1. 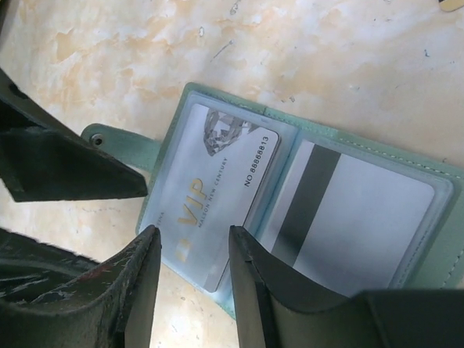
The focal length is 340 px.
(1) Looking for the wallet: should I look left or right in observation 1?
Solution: right
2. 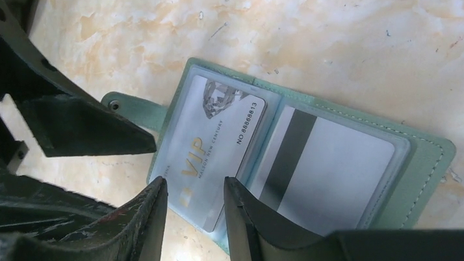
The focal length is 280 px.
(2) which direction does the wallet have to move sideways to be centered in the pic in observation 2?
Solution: left
